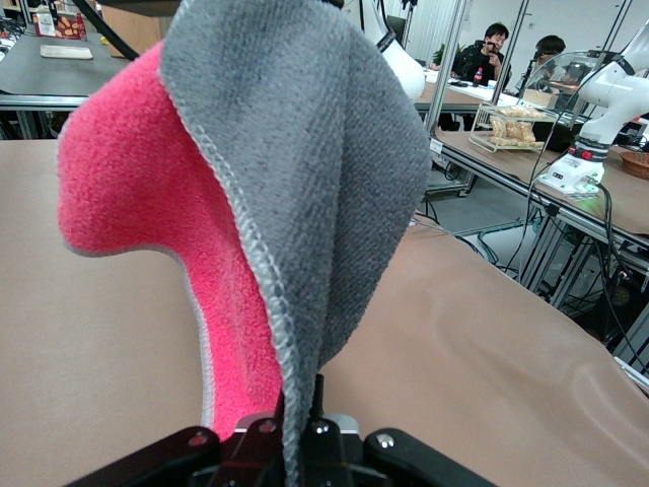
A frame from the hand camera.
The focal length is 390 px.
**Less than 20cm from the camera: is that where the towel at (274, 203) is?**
yes

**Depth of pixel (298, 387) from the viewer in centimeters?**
11.5cm

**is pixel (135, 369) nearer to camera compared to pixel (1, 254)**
yes

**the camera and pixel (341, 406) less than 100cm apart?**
yes

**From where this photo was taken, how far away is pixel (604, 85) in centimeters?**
124.9cm

